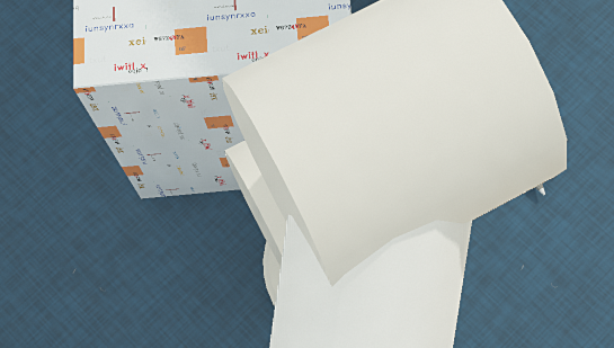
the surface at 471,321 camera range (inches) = 31.8
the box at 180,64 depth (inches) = 26.5
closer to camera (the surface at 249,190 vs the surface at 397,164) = surface at 397,164
